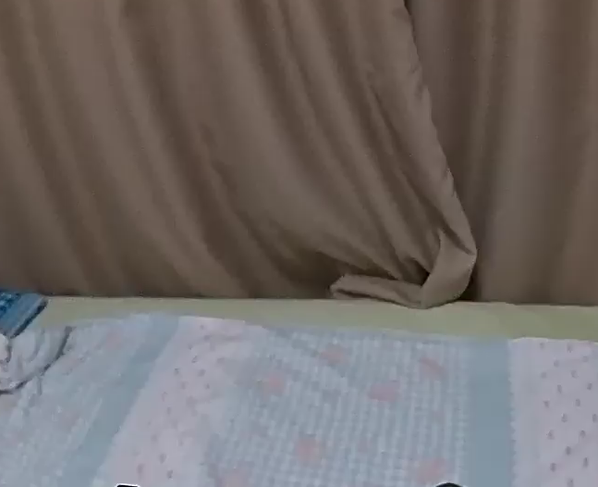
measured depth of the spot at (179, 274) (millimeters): 1067
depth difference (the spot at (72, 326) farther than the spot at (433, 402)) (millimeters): 381
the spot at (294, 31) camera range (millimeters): 827
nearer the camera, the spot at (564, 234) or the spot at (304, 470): spot at (304, 470)
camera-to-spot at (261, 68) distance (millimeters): 873
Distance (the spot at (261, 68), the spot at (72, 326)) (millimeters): 731
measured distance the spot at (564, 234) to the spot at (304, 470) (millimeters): 619
